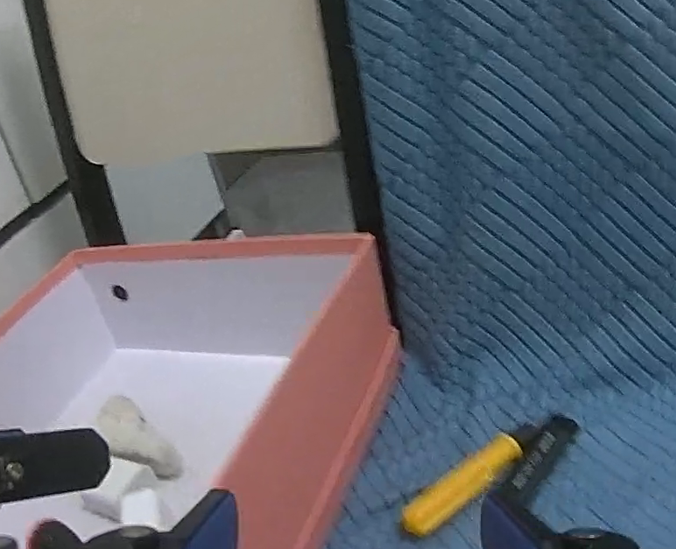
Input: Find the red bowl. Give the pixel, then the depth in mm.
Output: not found
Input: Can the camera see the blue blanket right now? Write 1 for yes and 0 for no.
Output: 1
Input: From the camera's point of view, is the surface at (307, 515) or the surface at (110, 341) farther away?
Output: surface at (110, 341)
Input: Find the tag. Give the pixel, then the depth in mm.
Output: not in view
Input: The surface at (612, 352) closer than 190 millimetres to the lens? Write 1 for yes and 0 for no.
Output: 0
